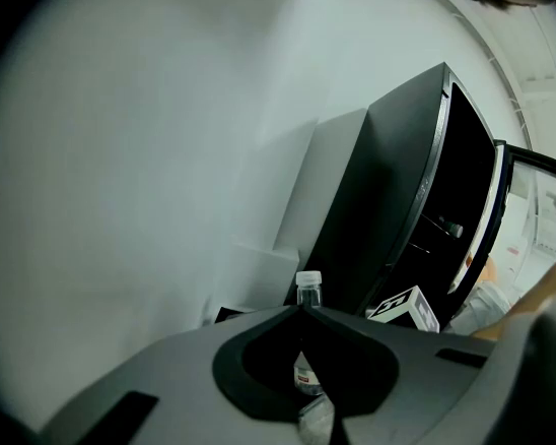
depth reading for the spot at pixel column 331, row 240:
49.2 centimetres
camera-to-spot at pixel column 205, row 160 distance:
20.8 centimetres
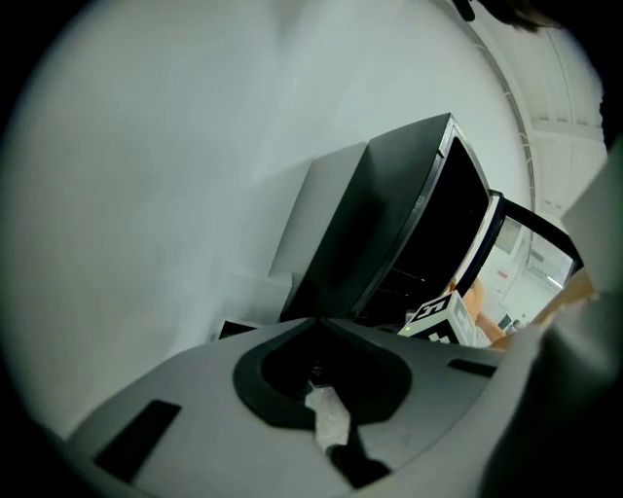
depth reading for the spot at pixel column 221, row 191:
24.9 centimetres
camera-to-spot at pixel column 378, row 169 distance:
38.8 centimetres
